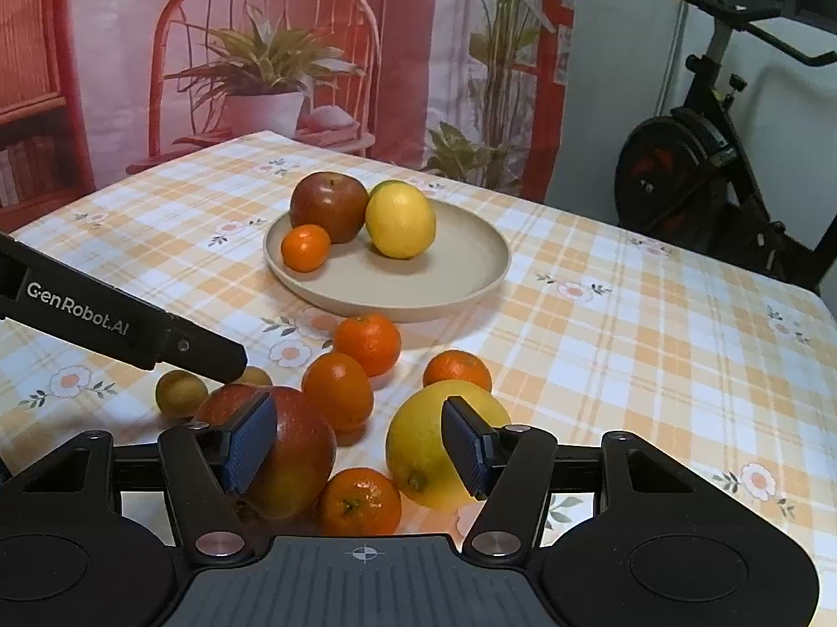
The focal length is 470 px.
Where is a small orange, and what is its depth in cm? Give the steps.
Location: (337, 385)
Edges: (313, 361), (366, 419)
Span in pixels = √((366 − 313)² + (419 − 361)²) = 79 px
Real span ≈ 4.1 cm
Depth = focal length × real span / span in pixels = 470 × 4.1 / 79 = 24.4 cm
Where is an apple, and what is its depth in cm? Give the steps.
Location: (333, 201)
Edges: (294, 190), (364, 218)
Span in pixels = √((364 − 294)² + (218 − 190)²) = 75 px
Real span ≈ 6.3 cm
Depth = focal length × real span / span in pixels = 470 × 6.3 / 75 = 39.5 cm
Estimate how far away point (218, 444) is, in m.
0.098
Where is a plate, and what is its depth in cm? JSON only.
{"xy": [466, 261], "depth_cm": 38.7}
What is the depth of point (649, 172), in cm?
121.5
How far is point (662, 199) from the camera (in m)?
1.169
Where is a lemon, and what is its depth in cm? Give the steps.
Location: (399, 212)
Edges: (400, 182), (400, 258)
Span in pixels = 258 − 182 = 76 px
Real span ≈ 6.2 cm
Depth = focal length × real span / span in pixels = 470 × 6.2 / 76 = 38.3 cm
